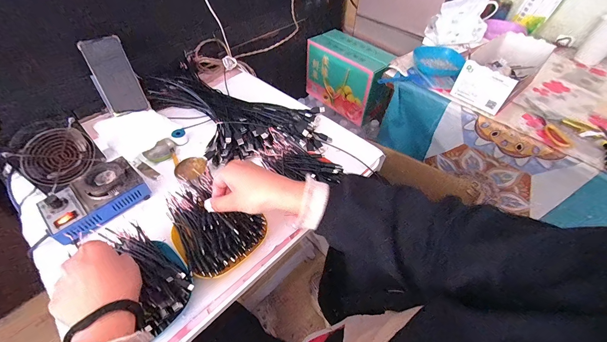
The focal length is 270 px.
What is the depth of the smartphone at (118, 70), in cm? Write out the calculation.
Opposite edges: (96, 38), (129, 111)
Actual span parallel to the image plane ≈ 18.4 cm
Apparent span = sqrt((129 - 96)^2 + (111 - 38)^2) = 80 px
Depth = focal length * actual span / apparent span = 270 * 18.4 / 80 = 62.1 cm
